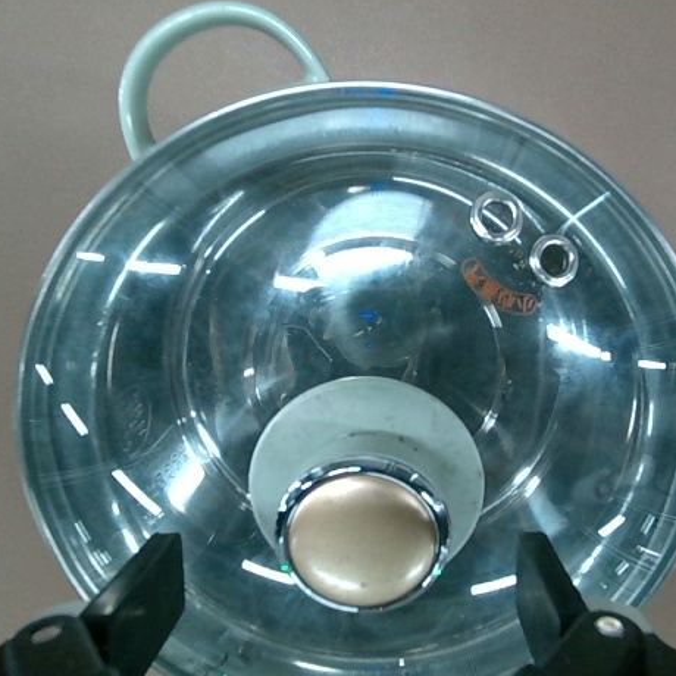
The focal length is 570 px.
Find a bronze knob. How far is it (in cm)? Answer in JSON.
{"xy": [360, 540], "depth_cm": 14.3}
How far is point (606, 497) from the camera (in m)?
0.223
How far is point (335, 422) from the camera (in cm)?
15.8
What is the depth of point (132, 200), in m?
0.186
